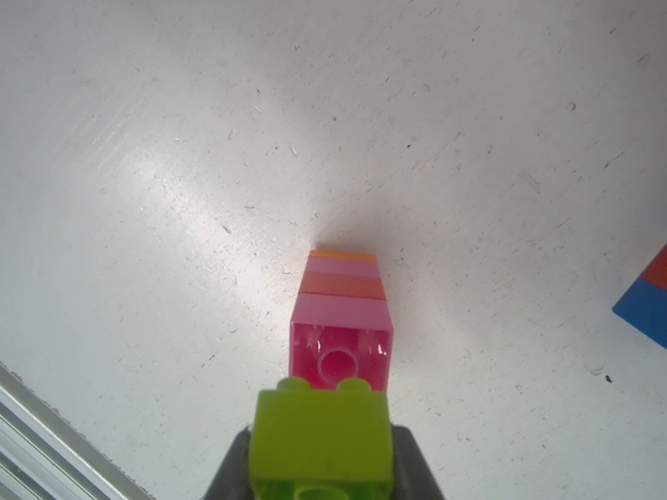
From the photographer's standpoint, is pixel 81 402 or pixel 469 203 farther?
pixel 81 402

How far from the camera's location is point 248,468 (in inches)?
2.98

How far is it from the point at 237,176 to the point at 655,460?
25.5 centimetres

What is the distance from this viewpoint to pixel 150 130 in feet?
0.531

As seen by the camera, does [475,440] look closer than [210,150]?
No

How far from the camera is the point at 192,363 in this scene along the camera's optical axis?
0.650 ft

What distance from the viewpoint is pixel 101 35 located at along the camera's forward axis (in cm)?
15.0

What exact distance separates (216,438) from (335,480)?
0.539 ft

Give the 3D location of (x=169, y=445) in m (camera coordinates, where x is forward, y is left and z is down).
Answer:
(0.214, 0.097, 0.107)

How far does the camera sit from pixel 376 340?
124 mm

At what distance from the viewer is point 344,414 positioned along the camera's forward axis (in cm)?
8.2

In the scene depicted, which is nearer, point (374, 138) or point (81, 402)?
point (374, 138)

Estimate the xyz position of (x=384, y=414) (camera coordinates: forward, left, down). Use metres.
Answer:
(0.083, -0.010, 0.033)

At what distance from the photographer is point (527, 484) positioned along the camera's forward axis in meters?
0.221

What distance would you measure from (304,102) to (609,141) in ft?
0.425

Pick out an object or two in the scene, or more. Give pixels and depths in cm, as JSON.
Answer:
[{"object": "lime brick", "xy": [323, 454], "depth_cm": 7.7}]

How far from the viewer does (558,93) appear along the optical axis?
16.2cm

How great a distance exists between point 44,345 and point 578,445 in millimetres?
293
